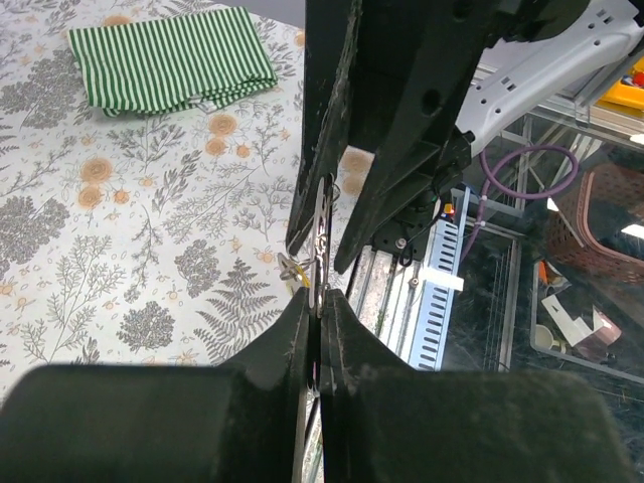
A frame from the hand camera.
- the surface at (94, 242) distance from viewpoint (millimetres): 483
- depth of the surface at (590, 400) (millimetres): 32
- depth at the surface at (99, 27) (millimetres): 603
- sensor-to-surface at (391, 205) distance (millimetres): 200
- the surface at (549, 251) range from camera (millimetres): 619
